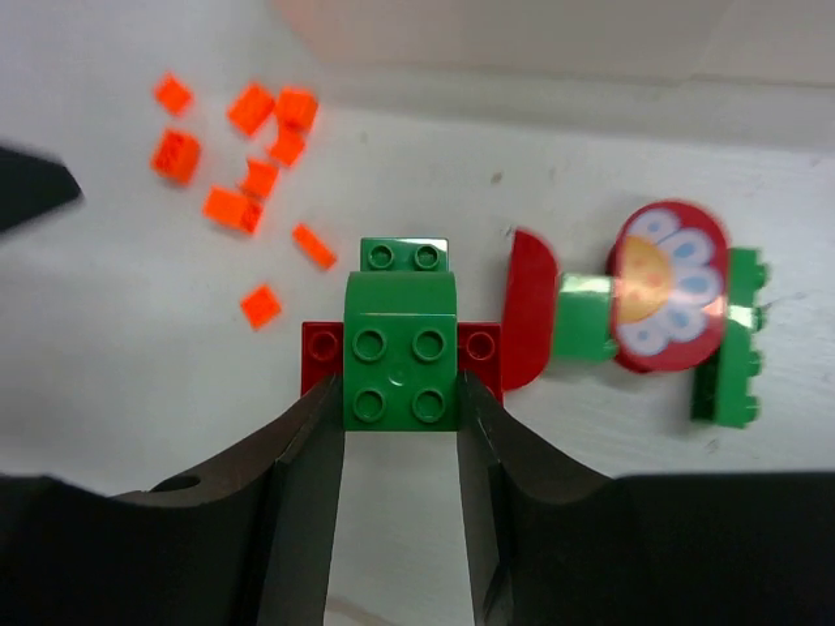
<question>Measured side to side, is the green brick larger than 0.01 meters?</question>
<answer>yes</answer>
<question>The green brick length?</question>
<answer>0.045 meters</answer>
